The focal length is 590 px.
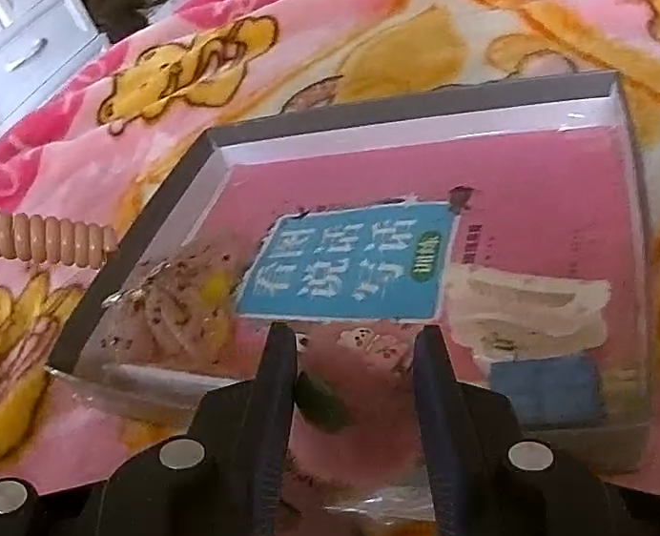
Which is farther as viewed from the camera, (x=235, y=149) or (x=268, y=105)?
(x=268, y=105)

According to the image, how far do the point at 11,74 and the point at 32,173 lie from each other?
3.249 feet

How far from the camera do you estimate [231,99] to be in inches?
21.57

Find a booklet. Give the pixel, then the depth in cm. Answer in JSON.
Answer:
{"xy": [349, 273], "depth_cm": 32.2}

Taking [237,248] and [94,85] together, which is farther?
[94,85]

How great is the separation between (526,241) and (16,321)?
0.392 metres

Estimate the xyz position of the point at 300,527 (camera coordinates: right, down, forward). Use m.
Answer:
(-0.012, 0.099, 0.208)

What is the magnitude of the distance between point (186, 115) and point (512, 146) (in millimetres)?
340

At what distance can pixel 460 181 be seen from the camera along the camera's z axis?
343 mm

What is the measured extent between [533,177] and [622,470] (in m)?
0.182

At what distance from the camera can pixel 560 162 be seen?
0.320m

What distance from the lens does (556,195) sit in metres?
0.303

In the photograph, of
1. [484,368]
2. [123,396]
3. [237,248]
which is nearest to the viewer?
[484,368]

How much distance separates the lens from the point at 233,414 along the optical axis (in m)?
0.094

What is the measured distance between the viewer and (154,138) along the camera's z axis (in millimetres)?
546

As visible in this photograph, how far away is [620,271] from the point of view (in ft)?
0.826

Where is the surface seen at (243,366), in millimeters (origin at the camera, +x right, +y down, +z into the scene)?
(-45, 52, 303)

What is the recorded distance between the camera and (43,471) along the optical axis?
29.9 centimetres
